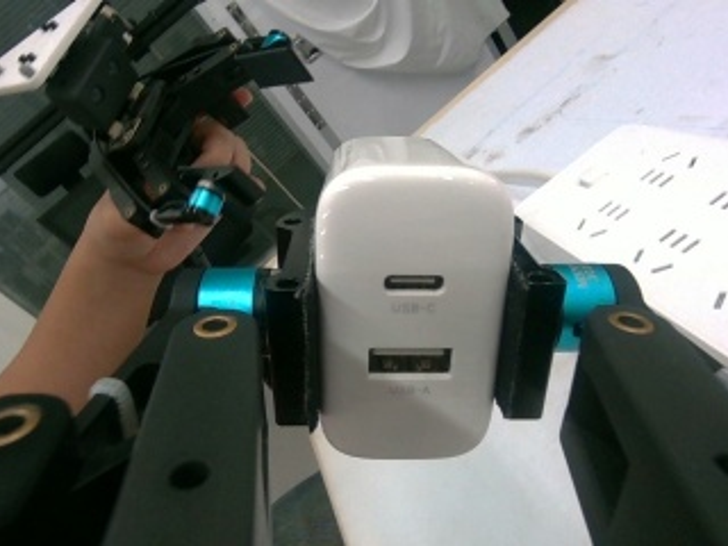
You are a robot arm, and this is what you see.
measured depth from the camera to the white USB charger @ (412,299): 9cm
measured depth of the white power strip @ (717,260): 19cm
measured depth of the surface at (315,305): 8cm
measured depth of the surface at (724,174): 22cm
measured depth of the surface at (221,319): 7cm
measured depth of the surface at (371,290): 8cm
